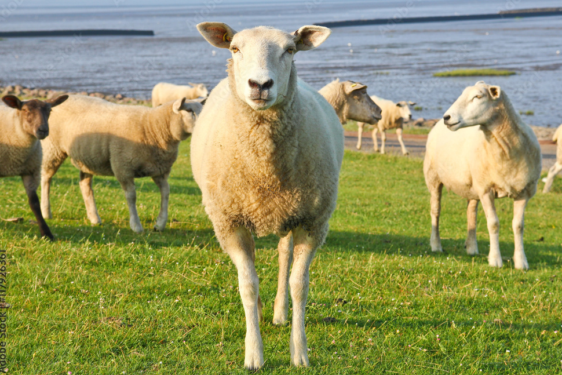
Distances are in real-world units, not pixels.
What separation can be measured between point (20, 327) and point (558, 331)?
428cm

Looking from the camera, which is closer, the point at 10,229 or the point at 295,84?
the point at 295,84

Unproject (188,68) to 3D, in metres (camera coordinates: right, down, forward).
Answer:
(-8.96, -11.51, 52.08)

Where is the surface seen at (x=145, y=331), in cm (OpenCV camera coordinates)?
(-100, 106, 396)

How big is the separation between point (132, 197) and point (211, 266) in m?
2.37

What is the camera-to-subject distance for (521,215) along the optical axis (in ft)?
23.5

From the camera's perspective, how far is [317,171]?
380 cm

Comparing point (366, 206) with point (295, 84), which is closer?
point (295, 84)

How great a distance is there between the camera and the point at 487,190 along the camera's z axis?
7145mm

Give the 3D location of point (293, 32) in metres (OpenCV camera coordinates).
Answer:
(0.09, -1.07, 3.71)

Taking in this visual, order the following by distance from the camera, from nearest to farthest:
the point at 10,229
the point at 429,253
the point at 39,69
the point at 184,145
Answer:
the point at 10,229
the point at 429,253
the point at 184,145
the point at 39,69

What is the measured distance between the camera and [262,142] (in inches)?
142

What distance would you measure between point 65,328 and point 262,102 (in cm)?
225

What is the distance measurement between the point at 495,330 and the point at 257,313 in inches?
80.5

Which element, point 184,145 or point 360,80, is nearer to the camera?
point 184,145

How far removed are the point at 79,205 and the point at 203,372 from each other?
5464mm

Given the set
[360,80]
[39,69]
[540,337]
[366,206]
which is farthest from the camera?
[39,69]

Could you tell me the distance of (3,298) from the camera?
14.1 ft

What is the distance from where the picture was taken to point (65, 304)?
14.0 feet

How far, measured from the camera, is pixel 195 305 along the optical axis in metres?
4.46

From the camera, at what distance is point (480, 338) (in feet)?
14.0

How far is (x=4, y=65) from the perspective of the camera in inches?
2168

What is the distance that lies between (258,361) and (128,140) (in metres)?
4.52
